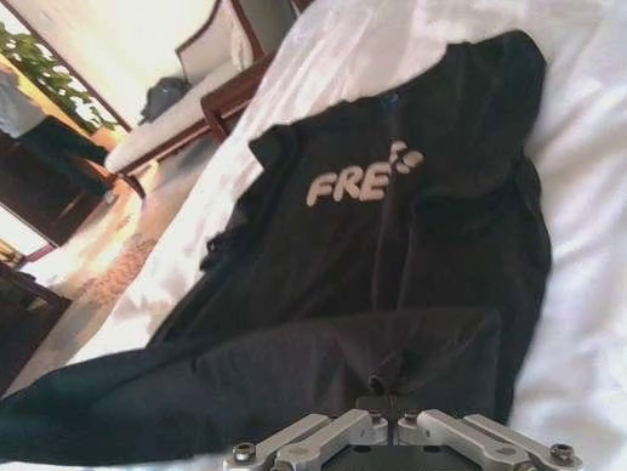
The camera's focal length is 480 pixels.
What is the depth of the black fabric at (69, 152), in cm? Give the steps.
Actual span ≈ 39.8 cm
Edge pixels: (57, 171), (81, 135)
Span in the image = √((81 − 57)² + (171 − 135)²) = 43 px
Depth = focal length × actual span ÷ span in the image = 480 × 39.8 ÷ 43 = 444.3 cm
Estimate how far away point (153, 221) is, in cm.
319.5
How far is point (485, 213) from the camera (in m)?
0.39
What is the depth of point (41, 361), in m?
2.64
